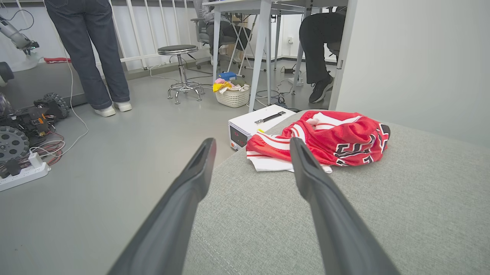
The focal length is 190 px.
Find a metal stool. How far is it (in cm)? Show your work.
Position in the image: (186, 86)
Edge pixels: (176, 45), (184, 93)
Size in the image = sqrt((184 - 176)^2 + (93 - 45)^2) = 49 px
Actual size: about 41.6 cm
Depth = focal length * actual size / size in the image = 190 * 41.6 / 49 = 161.3 cm
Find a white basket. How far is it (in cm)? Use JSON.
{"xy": [234, 98], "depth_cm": 146.1}
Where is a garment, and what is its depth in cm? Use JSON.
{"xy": [80, 17], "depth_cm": 109.7}
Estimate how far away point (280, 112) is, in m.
0.996
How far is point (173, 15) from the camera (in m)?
2.575
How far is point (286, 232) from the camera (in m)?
0.241
